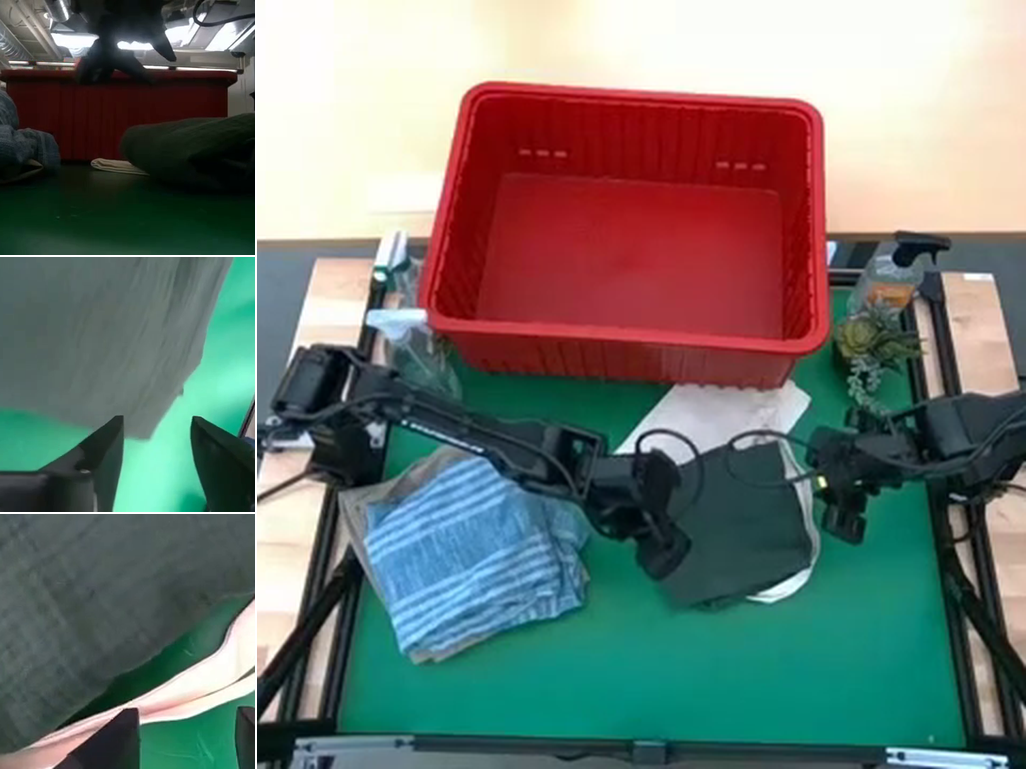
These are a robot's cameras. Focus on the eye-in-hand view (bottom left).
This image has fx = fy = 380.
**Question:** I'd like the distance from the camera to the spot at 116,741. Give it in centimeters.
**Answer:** 8.1 cm

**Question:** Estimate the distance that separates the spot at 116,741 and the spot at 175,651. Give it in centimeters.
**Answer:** 10.7 cm

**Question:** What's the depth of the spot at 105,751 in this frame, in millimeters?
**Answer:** 76 mm

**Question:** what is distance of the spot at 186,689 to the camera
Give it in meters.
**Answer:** 0.171 m

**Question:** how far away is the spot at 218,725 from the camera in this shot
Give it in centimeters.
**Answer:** 18.1 cm

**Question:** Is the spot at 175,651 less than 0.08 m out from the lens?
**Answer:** nope

